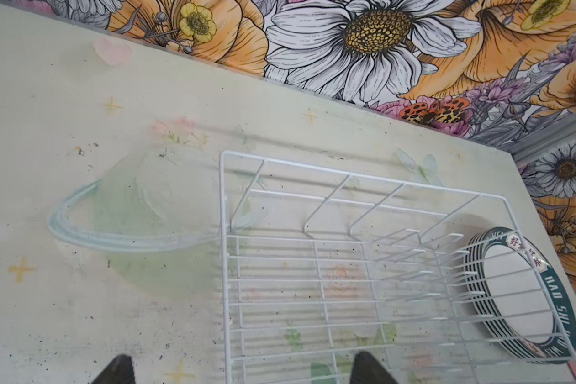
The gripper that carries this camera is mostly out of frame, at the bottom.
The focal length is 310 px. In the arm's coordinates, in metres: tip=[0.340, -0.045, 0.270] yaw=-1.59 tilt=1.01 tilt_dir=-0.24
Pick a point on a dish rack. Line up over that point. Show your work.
Dish rack: pixel (348, 275)
Going straight down, the gripper lands at: (154, 379)
Error right in the picture ≈ 0.254 m
Error up in the picture ≈ 0.120 m
Picture right, in the arm's axes = (cos(yaw), sin(yaw)) = (cos(-1.59), sin(-1.59)) = (-0.019, -1.000)
Picture up, in the arm's axes = (-sin(yaw), cos(yaw)) = (1.000, -0.019)
Move = error right × picture right + error up × picture up = 0.254 × (-0.019, -1.000) + 0.120 × (1.000, -0.019) = (0.115, -0.256) m
New position = tip + move = (0.340, -0.045) + (0.115, -0.256) = (0.455, -0.301) m
Length of the move = √(0.115² + (-0.256)²) = 0.281 m
Lined up before the move (within 0.02 m)? 0.281 ≥ 0.02, so no
